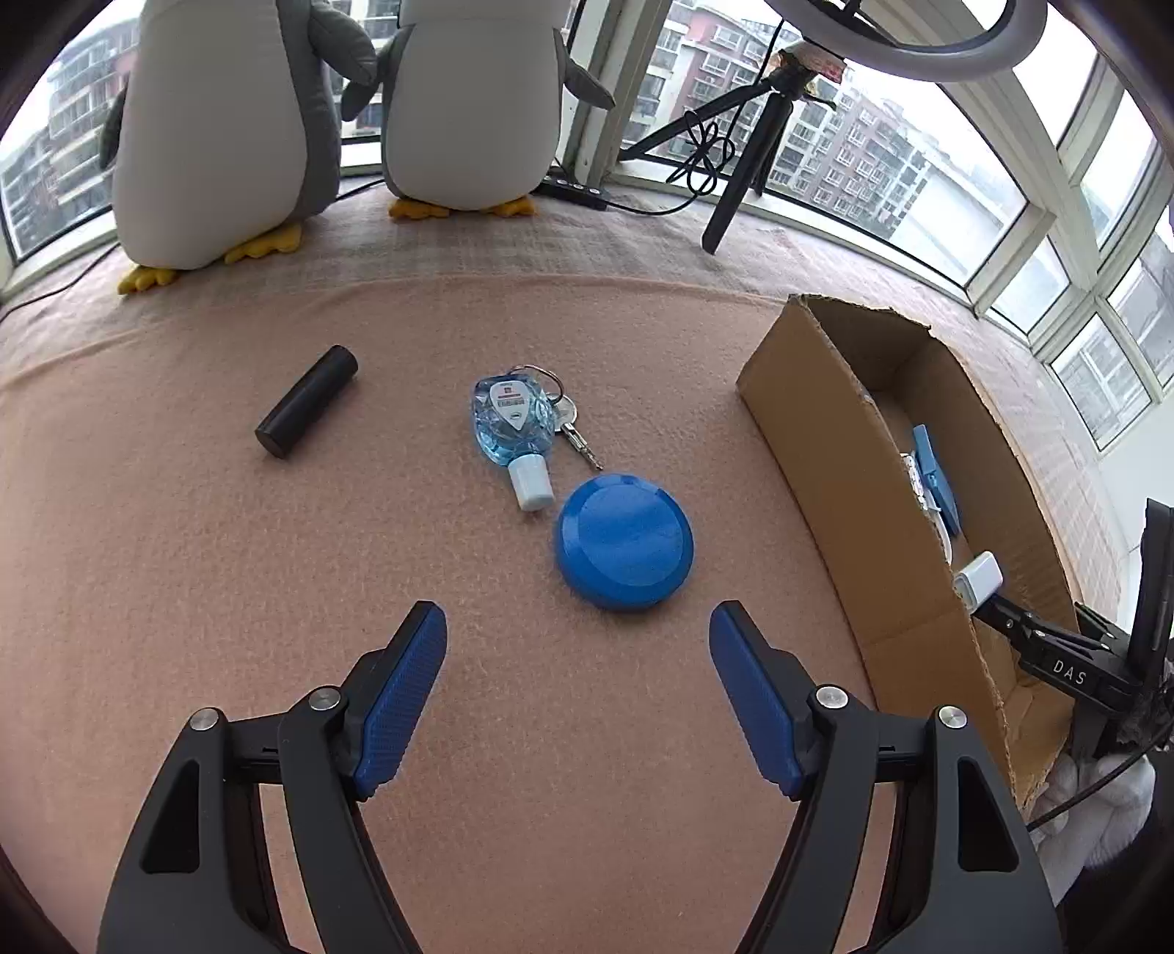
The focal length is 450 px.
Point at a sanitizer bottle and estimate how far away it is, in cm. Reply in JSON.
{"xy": [511, 409], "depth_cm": 16.3}
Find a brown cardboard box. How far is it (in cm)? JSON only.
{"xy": [837, 385], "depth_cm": 15.7}
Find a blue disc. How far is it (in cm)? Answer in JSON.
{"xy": [621, 534], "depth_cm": 15.0}
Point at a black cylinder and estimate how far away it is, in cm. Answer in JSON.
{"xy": [307, 398], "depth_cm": 14.8}
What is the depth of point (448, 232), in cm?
24.9
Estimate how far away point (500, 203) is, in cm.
26.1
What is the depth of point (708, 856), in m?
0.110
